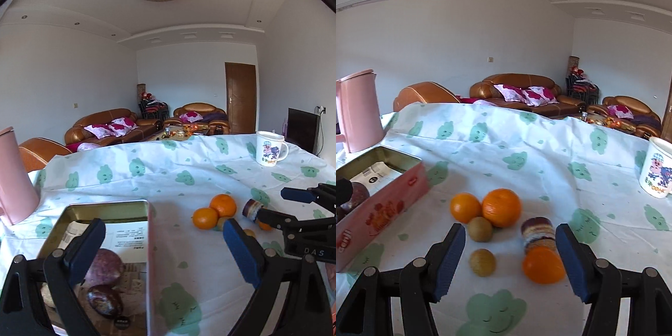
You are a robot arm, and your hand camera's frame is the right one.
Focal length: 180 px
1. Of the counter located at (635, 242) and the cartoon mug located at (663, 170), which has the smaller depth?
the counter
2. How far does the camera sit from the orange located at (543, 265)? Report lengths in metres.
Somewhere near 0.136 metres.
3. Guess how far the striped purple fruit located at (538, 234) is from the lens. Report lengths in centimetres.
It's roughly 15.8 centimetres from the lens.
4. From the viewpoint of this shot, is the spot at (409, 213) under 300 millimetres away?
yes
